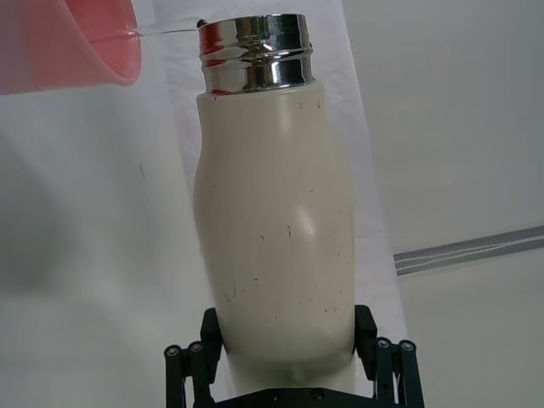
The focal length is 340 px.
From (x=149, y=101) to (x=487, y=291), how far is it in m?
0.867

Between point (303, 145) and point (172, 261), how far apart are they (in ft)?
1.006

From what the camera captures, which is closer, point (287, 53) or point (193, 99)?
point (287, 53)

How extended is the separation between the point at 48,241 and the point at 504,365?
100.4cm

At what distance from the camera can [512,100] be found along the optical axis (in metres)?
0.753

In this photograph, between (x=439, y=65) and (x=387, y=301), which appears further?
(x=439, y=65)

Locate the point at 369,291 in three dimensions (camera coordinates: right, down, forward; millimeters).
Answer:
(162, 140, 571)

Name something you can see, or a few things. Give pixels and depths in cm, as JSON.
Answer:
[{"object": "cup lid", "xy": [72, 43], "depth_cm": 9.9}]

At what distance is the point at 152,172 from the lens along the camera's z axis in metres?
0.378

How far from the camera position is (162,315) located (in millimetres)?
320

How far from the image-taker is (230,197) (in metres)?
0.120

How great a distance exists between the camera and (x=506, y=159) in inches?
30.75

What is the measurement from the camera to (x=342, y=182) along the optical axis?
12.8 centimetres

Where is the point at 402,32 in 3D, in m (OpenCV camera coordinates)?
(0.270, -0.374, 0.701)

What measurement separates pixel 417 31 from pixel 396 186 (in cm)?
33.6

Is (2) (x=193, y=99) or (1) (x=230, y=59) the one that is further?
(2) (x=193, y=99)

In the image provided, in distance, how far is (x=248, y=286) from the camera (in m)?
0.131

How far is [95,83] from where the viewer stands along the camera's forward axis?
121mm
